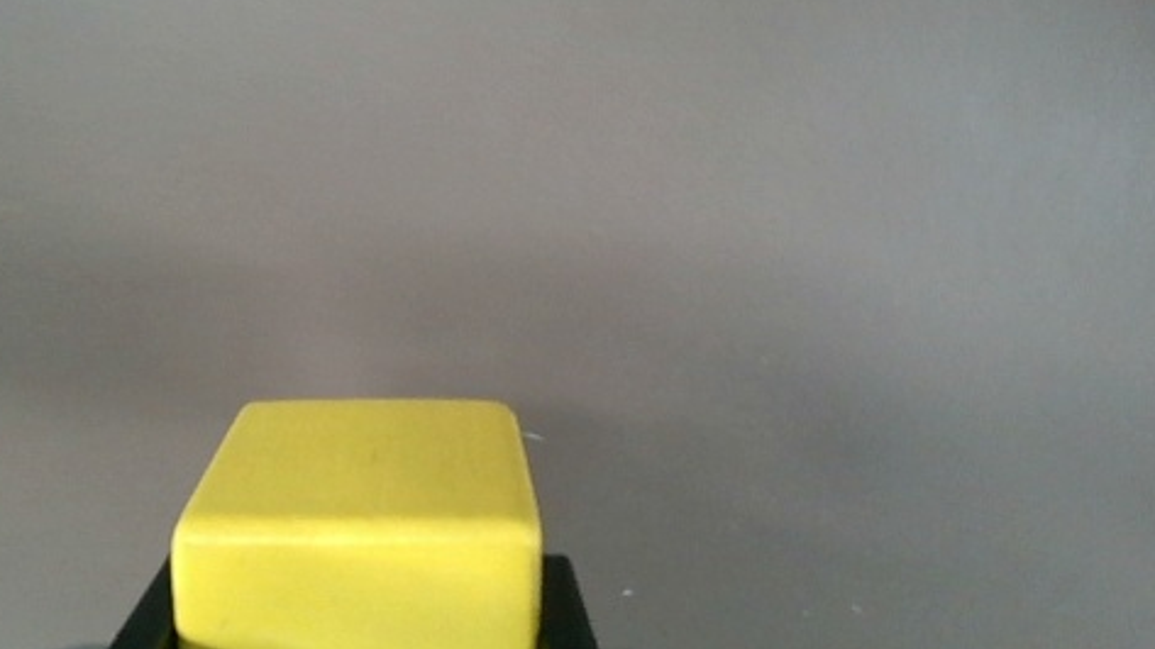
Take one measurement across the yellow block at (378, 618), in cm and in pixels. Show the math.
True size ≈ 4.9 cm
Opposite edges: (177, 618), (538, 618)
Apparent size = 538 − 177 = 361 px
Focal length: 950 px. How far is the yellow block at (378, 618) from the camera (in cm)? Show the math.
Depth = focal length × true size / apparent size = 950 × 4.9 / 361 = 12.9 cm
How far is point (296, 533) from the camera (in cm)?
12.7
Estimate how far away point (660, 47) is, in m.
0.258
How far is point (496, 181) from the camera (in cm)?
26.7
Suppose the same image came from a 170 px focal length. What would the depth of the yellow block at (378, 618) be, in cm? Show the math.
Depth = focal length × true size / apparent size = 170 × 4.9 / 361 = 2.3 cm
